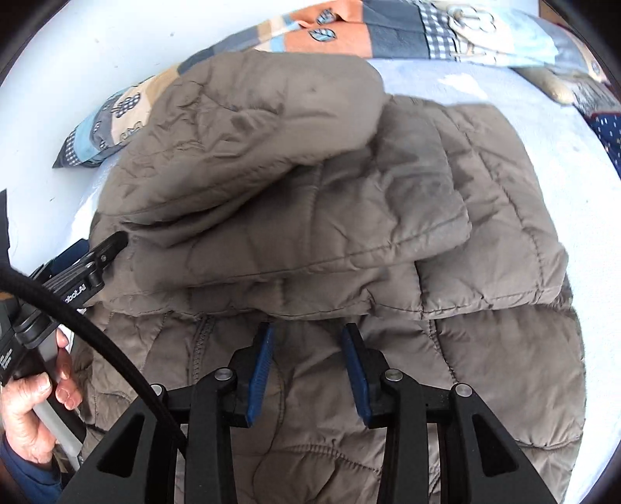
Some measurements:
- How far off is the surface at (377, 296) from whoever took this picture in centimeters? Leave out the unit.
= 11.0
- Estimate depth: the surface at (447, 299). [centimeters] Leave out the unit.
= 9.7
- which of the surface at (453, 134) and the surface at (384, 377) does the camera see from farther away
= surface at (453, 134)
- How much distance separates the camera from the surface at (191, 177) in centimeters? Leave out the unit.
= 9.8
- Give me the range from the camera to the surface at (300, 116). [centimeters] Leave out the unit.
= 9.2
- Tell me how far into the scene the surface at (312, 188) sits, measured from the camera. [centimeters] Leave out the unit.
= 10.7
